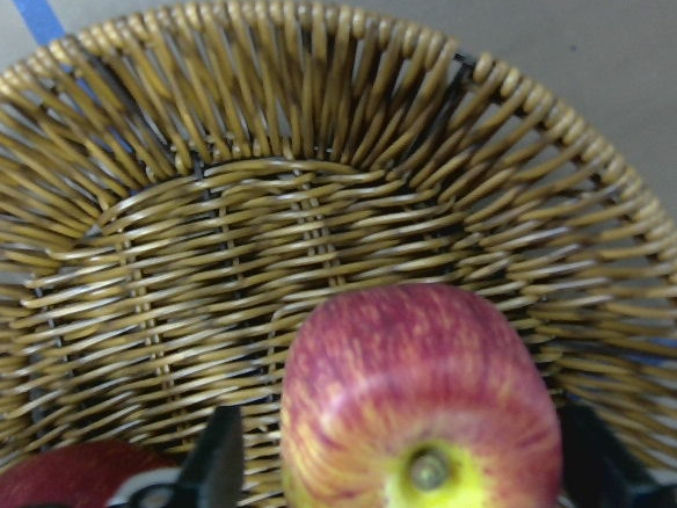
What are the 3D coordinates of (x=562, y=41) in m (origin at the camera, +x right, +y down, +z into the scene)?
(0.065, -0.062, 0.153)

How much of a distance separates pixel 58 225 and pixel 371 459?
11.2cm

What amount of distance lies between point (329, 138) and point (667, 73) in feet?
0.33

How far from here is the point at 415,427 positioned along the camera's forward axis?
0.11m

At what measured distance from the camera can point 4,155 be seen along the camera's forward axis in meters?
0.14

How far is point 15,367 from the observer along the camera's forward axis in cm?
16.4

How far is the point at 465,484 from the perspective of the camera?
11.0cm

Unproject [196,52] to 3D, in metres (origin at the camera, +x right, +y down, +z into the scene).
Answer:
(-0.036, -0.051, 0.134)

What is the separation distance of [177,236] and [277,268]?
31mm

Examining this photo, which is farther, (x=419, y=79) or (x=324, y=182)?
(x=324, y=182)

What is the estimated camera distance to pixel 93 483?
0.436ft

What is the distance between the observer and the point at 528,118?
132 millimetres

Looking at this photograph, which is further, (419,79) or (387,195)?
(387,195)

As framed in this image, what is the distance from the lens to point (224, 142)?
15.3 centimetres

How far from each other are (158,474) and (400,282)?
0.08 metres

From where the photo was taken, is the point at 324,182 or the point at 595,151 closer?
the point at 595,151

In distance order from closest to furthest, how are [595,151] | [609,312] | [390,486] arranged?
[390,486] → [595,151] → [609,312]

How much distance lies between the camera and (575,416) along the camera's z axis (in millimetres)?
138

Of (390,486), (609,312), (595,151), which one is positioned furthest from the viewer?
(609,312)

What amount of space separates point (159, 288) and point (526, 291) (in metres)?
0.11

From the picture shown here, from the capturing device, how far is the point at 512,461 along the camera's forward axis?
109 millimetres

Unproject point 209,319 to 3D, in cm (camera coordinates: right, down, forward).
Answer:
(-4.0, 2.0, 16.5)

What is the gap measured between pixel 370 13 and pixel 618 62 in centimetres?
7.8
